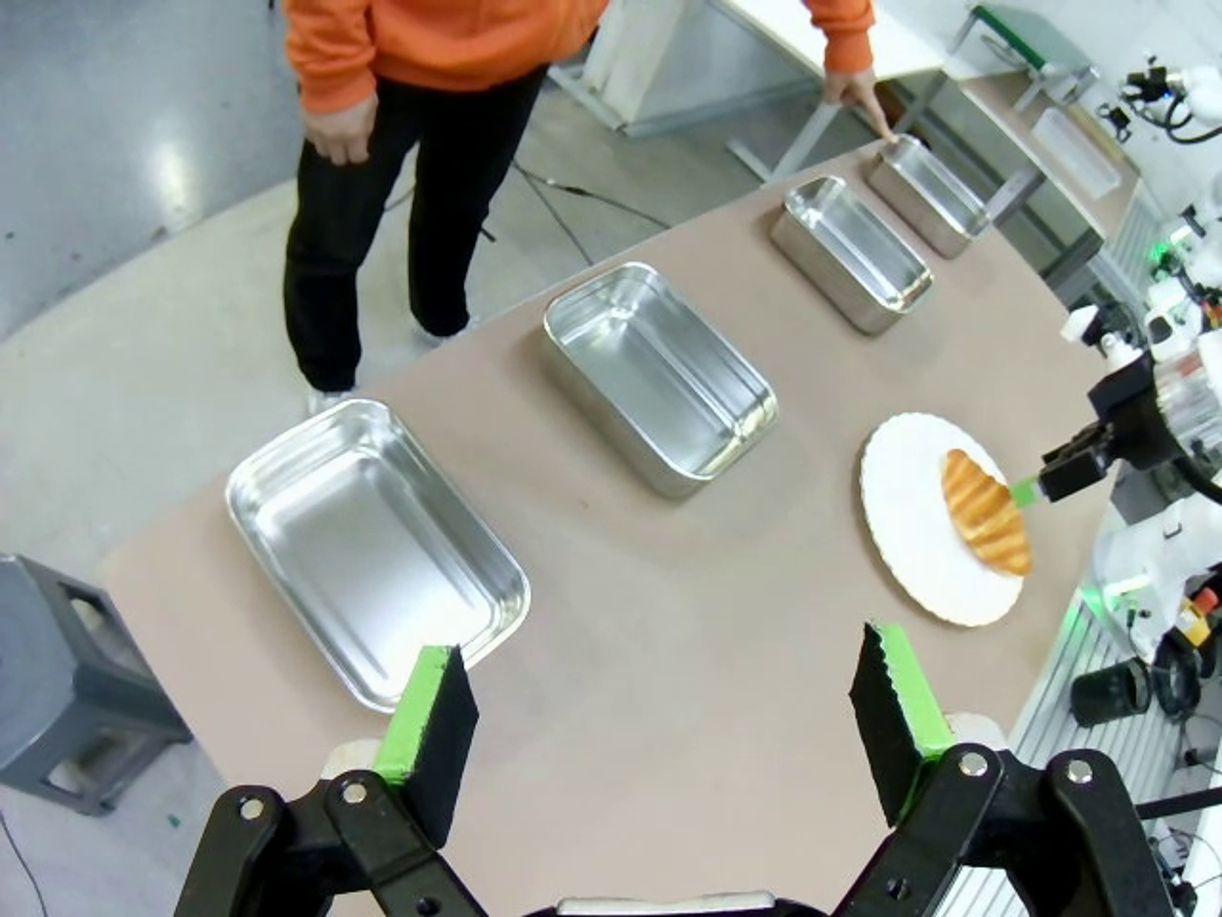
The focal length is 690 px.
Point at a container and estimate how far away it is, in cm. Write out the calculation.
Location: (673, 396)
Edges: (573, 290), (734, 462)
Apparent size = √((734 − 573)² + (462 − 290)²) = 236 px
Physical size ≈ 19.0 cm
Distance from the camera = focal length × physical size ÷ apparent size = 690 × 19.0 ÷ 236 = 55.6 cm
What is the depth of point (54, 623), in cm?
66.3
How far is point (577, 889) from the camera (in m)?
0.40
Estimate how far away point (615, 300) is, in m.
0.59
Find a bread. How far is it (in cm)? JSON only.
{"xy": [982, 507], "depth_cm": 61.2}
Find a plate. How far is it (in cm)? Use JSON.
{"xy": [923, 549], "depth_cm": 60.5}
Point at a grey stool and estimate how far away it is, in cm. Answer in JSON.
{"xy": [86, 721], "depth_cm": 67.8}
